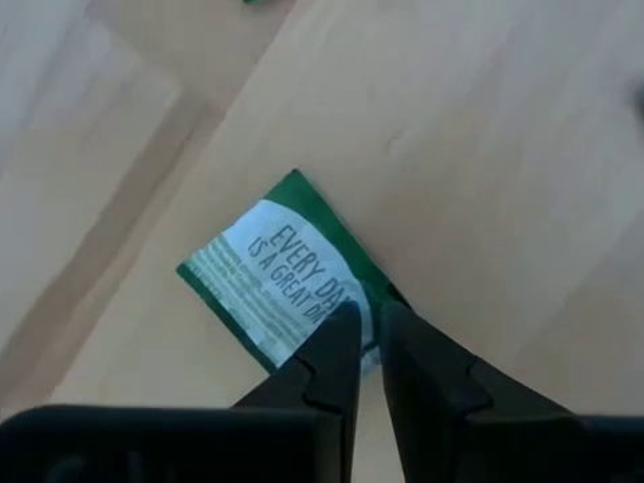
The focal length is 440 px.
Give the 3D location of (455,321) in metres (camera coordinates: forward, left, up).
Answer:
(0.099, -0.031, -0.018)

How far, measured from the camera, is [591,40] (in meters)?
0.090

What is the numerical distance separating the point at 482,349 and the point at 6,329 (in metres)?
0.124

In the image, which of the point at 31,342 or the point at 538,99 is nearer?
the point at 538,99

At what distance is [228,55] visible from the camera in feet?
0.330

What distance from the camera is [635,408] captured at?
0.096 metres

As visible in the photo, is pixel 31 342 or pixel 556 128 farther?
pixel 31 342

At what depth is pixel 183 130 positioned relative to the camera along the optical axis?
0.340ft

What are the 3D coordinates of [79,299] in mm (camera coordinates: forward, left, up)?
(112, 63, -15)

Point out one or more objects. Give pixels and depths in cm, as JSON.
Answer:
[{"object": "sachet", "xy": [333, 298], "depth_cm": 10.1}]

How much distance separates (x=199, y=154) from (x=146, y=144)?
0.045ft

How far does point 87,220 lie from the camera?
0.358 feet

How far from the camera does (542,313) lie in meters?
0.097

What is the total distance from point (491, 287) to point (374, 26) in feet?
0.209

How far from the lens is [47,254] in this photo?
0.367ft

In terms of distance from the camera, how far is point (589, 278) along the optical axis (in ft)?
0.311

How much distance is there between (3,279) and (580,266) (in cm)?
14.3
